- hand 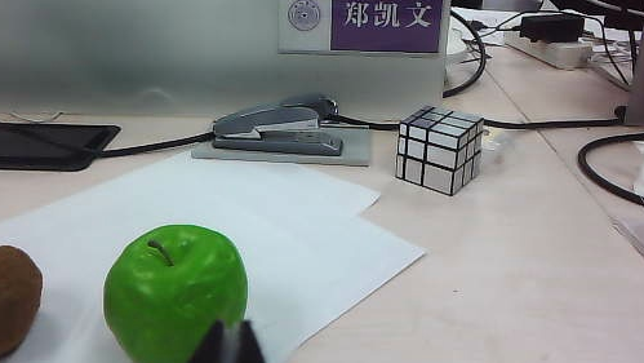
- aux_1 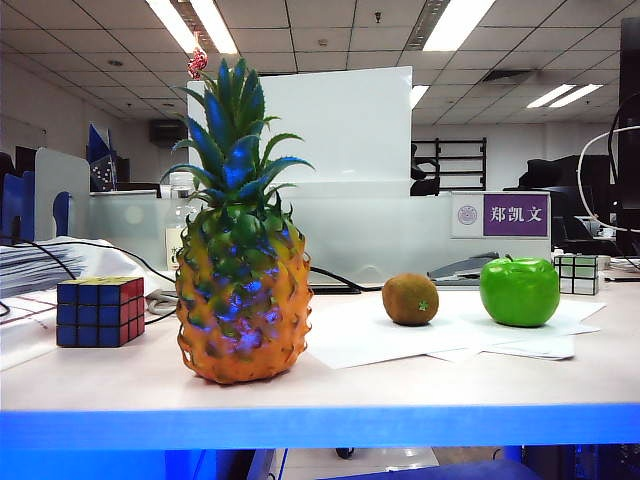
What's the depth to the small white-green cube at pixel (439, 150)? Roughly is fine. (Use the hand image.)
The distance from the camera to the small white-green cube at pixel (439, 150) is 52 cm.
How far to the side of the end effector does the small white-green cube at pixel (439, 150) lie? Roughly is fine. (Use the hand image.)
To be in line with the small white-green cube at pixel (439, 150), the fingertips should slide 14 cm to the right.
